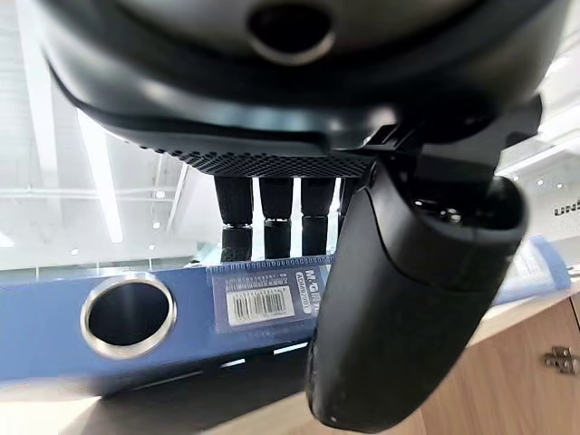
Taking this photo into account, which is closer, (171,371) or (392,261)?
(392,261)

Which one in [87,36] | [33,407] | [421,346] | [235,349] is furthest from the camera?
[33,407]

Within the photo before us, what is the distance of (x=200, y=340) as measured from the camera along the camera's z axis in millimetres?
98

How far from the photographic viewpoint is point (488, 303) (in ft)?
0.21

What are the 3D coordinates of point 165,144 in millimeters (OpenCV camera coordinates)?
(-33, -20, 67)

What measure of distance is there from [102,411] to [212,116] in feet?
0.46

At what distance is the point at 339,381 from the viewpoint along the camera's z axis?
0.07 meters

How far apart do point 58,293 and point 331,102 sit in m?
0.11

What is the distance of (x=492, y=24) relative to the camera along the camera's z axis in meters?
0.04

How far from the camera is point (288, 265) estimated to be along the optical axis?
115mm

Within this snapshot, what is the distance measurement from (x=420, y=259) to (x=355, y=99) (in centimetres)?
3.5

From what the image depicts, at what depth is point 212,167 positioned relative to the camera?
8.8 cm

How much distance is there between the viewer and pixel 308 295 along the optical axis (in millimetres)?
112

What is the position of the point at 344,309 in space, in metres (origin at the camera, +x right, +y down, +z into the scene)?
(0.011, 0.022, 0.073)

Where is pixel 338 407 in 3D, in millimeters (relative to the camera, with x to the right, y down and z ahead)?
(10, 51, 79)

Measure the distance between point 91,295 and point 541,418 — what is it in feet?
2.40

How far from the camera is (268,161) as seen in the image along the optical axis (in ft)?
0.28

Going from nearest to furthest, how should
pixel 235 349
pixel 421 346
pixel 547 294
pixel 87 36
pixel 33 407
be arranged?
pixel 87 36 < pixel 421 346 < pixel 235 349 < pixel 33 407 < pixel 547 294

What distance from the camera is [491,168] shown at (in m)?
0.06

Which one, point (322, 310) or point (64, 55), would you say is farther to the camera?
point (322, 310)

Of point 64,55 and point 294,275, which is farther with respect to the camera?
point 294,275

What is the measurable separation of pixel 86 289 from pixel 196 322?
0.133 feet
